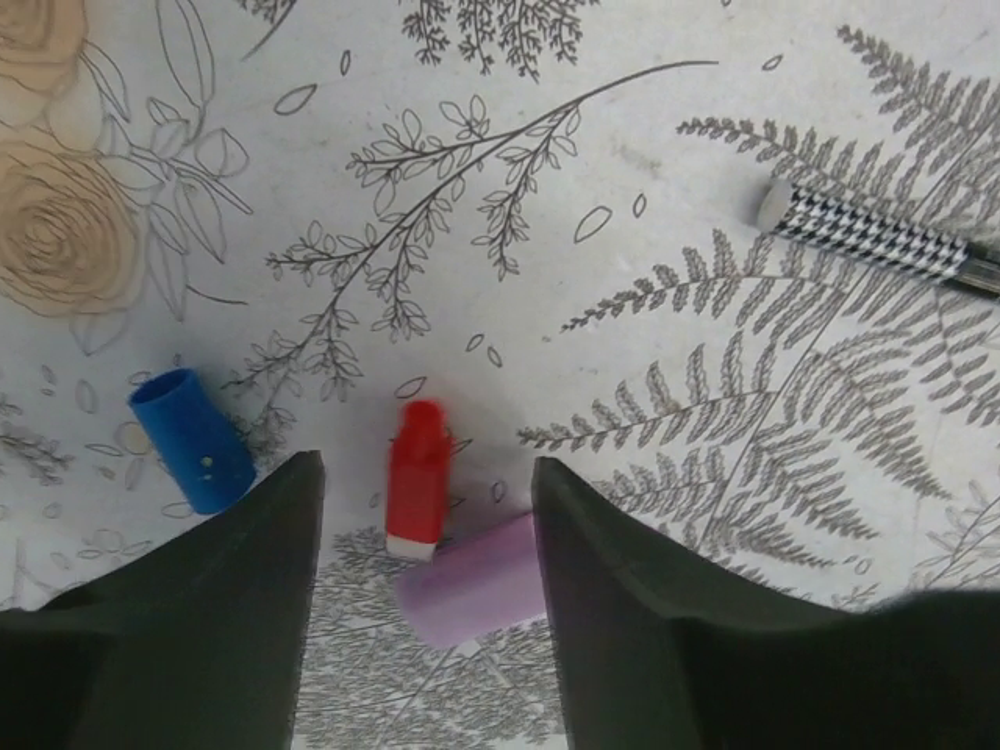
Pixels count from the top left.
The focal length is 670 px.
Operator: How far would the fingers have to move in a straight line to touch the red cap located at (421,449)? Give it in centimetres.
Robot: 0.7
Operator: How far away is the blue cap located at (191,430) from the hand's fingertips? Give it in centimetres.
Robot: 5.2
